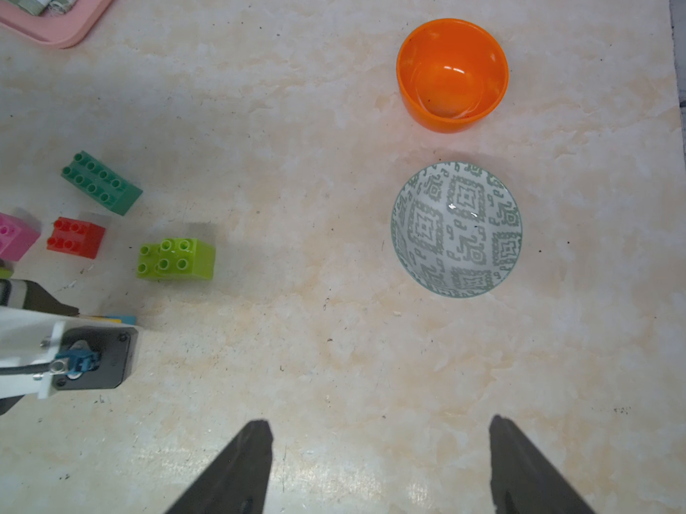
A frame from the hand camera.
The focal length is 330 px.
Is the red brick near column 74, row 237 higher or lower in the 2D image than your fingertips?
Higher.
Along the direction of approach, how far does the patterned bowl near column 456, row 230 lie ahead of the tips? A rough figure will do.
About 24 cm.
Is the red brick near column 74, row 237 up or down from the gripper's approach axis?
Down.
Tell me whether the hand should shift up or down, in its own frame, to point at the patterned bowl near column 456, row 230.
Down.
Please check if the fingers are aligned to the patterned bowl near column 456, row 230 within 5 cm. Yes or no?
No.
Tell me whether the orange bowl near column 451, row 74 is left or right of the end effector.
Right.
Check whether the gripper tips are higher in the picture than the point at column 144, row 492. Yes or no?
Yes.
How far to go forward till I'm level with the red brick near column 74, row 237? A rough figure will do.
About 22 cm.
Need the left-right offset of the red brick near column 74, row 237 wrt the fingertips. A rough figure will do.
Left by 30 cm.
